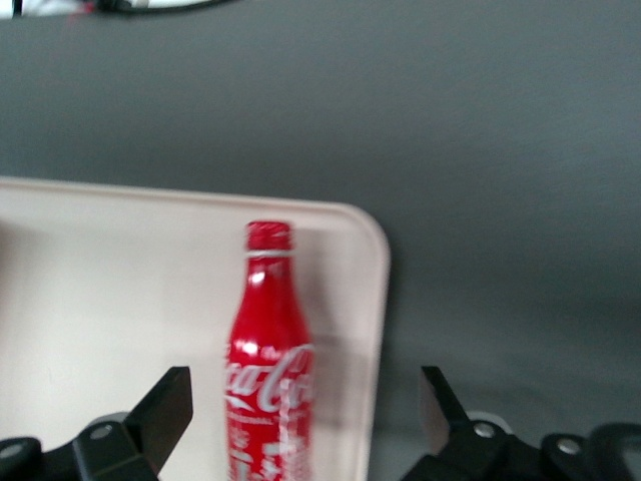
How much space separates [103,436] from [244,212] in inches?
7.41

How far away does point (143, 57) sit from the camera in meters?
0.296

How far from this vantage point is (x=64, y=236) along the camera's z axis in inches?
11.78

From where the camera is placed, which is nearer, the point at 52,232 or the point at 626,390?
the point at 626,390

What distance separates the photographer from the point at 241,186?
0.898 ft

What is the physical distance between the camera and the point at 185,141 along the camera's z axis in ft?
0.934

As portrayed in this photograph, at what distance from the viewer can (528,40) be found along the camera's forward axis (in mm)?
241

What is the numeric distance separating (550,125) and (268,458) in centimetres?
25.5

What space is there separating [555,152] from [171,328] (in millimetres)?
280

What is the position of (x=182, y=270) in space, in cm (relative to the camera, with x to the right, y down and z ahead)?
(-10.2, 2.1, 27.7)

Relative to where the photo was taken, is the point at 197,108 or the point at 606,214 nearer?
the point at 606,214

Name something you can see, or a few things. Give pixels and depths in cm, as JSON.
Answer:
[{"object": "coke bottle", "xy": [269, 362], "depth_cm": 20.7}, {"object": "tray", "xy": [120, 301], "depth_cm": 28.6}]

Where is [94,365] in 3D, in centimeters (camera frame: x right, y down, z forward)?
(-17.3, 9.3, 28.7)

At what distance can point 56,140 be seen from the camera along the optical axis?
1.010 feet

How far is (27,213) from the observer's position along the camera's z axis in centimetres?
30.7

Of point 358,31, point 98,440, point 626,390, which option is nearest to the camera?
point 98,440

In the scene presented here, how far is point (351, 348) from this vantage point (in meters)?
0.252

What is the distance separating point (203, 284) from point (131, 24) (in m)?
0.213
